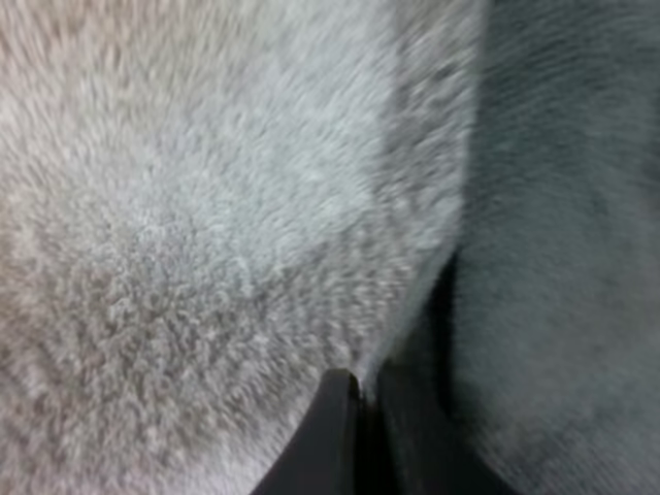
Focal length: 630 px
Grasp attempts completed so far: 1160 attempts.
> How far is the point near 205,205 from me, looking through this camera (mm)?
141 mm.
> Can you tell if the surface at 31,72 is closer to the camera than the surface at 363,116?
Yes.
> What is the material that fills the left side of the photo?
It is a soft, fluffy fabric with a light greyish-beige colour.
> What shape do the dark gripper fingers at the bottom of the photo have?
They are tapered, narrowing towards their tips.
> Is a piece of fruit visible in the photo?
No, there is no fruit visible in the photo.
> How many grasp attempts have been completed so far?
1160 attempts.
